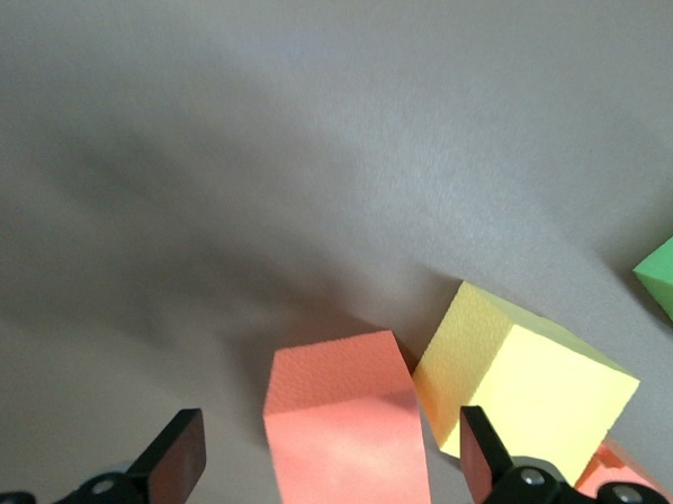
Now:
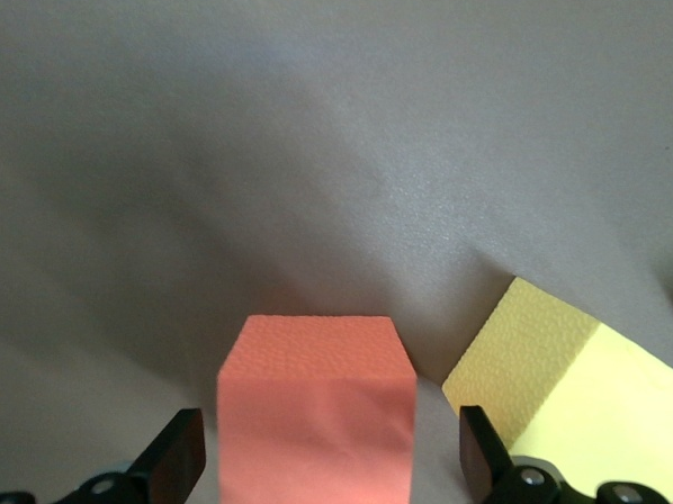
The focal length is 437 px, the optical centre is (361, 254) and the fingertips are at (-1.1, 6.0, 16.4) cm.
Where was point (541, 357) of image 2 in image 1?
[476, 352]
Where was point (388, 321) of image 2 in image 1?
[390, 335]
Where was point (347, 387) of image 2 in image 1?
[361, 405]
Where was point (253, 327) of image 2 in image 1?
[282, 363]
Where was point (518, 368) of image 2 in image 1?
[461, 361]
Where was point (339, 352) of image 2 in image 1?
[353, 374]
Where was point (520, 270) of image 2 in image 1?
[471, 269]
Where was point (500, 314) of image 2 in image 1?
[451, 314]
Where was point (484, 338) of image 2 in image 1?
[440, 335]
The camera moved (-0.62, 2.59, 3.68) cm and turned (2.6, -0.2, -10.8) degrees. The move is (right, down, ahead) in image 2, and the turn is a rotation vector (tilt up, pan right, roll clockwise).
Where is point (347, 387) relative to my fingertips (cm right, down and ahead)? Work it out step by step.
In image 1: (361, 405)
Lens distortion: small
Corrected for the turn = (361, 405) rotated by (-2.6, 0.2, 10.8) degrees = (332, 425)
Shift in y = 425 - 387 = 38 px
Pixels from centre = 425 - 254 = 171 px
Depth = (focal length * move down - pixels from centre * move ahead) / shift = (437 * 2.59 - 171 * 3.68) / 38 = (1131.83 - 629.28) / 38 = 502.55 / 38 = 13.2 cm
Right of the camera = (x - centre x) * depth / focal length = (347 - 361) * 13.2 / 437 = -0.4 cm
Down from the camera = (y - centre y) * depth / focal length = (387 - 254) * 13.2 / 437 = 4.0 cm
From the fingertips = (right, down, depth) - fingertips = (-0.4, 4.0, 13.2) - (-1.1, 6.0, 16.4) = (0.7, -2.0, -3.2) cm
Between the fingers? no
